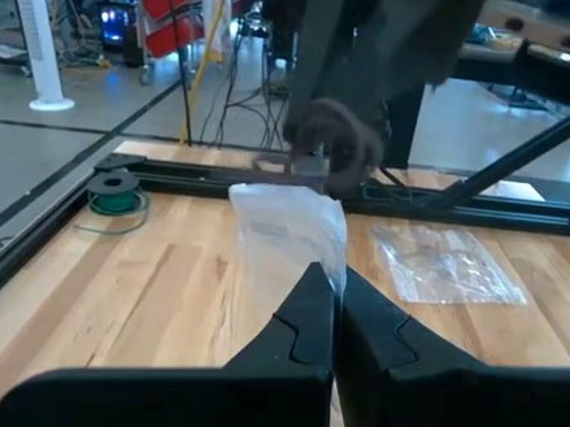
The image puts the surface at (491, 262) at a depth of 53.9 centimetres.
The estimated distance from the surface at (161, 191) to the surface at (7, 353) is 31.4 centimetres.
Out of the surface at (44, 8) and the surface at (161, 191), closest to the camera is the surface at (161, 191).
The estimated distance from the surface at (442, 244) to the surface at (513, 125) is 366.1 centimetres.
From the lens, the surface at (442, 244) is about 56.9 centimetres away.
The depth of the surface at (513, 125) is 365.0 centimetres.
